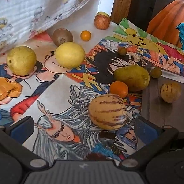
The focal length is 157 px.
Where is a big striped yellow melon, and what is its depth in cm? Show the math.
Position in the image: (107, 111)
Edges: (89, 116), (126, 109)
Apparent span = sqrt((126 - 89)**2 + (116 - 109)**2) = 38 px
Physical span ~ 4.9 cm
Depth = focal length * physical span / apparent span = 157 * 4.9 / 38 = 20.2 cm
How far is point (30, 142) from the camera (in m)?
0.172
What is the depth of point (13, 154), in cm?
6.3
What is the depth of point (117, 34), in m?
0.579
